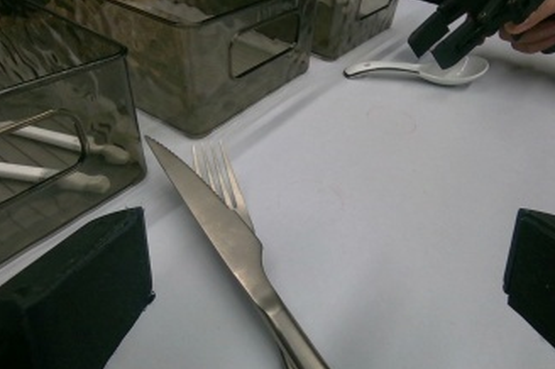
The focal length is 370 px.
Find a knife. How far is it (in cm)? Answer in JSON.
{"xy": [232, 239], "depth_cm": 17.7}
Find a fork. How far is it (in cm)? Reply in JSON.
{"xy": [210, 165], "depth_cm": 23.5}
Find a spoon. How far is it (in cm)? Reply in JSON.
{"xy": [469, 68], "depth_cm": 36.5}
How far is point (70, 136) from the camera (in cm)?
22.9
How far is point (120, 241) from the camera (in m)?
0.07
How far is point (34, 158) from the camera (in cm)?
21.9
